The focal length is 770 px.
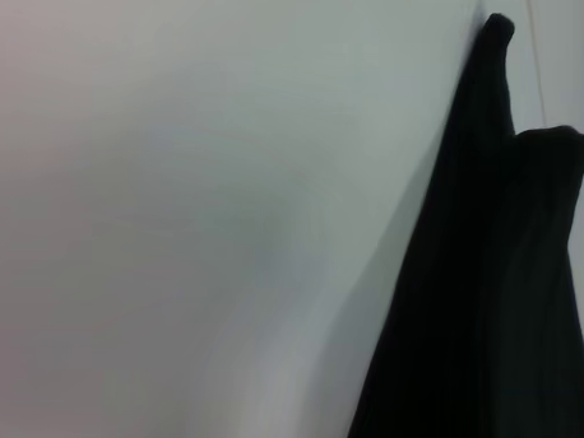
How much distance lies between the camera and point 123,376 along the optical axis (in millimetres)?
126

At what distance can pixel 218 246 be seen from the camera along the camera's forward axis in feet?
0.49

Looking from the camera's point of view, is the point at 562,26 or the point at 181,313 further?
the point at 562,26

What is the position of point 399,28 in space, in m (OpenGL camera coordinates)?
(0.033, 0.058, -0.233)

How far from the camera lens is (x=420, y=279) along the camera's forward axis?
243mm

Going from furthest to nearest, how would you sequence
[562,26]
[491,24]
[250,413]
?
[562,26], [491,24], [250,413]

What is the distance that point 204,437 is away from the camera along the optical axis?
5.74 inches

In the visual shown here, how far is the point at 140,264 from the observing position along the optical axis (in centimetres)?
13.0

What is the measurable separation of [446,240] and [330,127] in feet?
0.28

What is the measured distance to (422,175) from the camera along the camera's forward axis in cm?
25.0

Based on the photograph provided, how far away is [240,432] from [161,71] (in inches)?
2.83

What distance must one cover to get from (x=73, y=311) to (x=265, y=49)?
7.4cm

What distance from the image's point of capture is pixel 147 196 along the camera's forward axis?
131mm

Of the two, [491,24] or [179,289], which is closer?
[179,289]

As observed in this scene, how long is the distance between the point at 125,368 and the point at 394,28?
143 mm

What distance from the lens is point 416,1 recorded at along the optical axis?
247mm

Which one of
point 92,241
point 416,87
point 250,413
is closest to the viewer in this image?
point 92,241

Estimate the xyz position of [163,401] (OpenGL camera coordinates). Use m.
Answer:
(-0.022, -0.031, -0.136)

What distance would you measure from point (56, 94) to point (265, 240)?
0.06 m

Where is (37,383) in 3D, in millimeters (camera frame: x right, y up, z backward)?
(-35, -23, -111)

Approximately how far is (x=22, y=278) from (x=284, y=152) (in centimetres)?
7.5

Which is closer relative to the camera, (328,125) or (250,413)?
(250,413)

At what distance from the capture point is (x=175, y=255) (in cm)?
13.8
